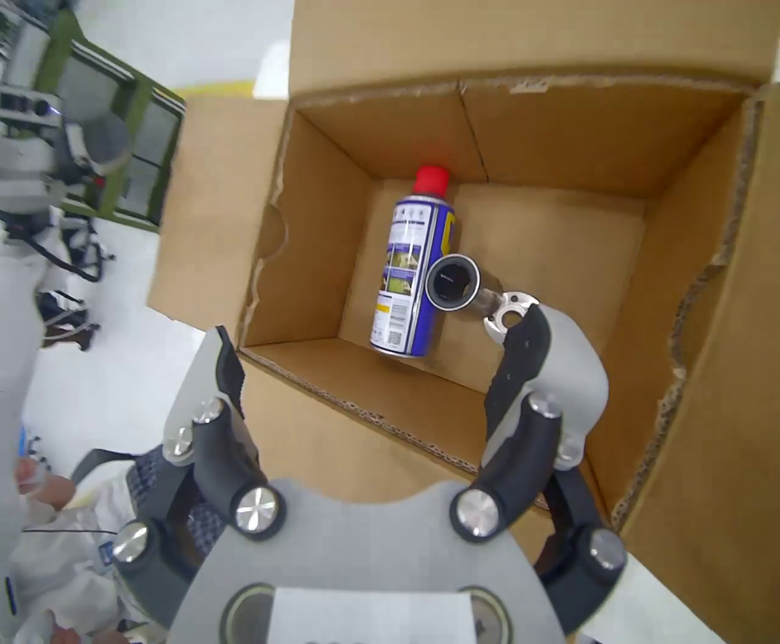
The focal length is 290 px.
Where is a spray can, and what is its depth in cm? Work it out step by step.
Location: (404, 316)
Endpoints: (397, 355), (434, 166)
Apparent size = √((434 − 397)² + (355 − 166)²) = 193 px
Actual size ≈ 19.8 cm
Depth = focal length × actual size ÷ apparent size = 290 × 19.8 ÷ 193 = 29.8 cm
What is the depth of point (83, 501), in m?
0.706
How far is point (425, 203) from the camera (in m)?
0.277
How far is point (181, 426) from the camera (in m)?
0.083
